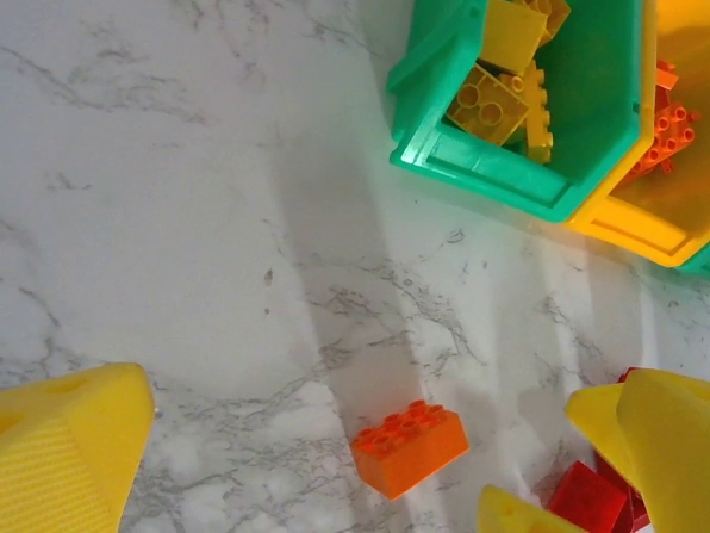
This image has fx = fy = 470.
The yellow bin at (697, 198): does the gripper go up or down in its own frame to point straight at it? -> Move the gripper down.
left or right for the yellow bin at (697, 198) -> Confirmed: right.
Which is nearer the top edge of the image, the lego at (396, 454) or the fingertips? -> The fingertips are closer to the top edge than the lego at (396, 454).
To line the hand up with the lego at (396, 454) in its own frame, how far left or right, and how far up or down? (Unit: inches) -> Go 0.2 in to the right and 4.5 in down.
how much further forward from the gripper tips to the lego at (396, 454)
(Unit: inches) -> 2.7 in along the approach axis.
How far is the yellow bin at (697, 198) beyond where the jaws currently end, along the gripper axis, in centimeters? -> Approximately 23.5 cm.
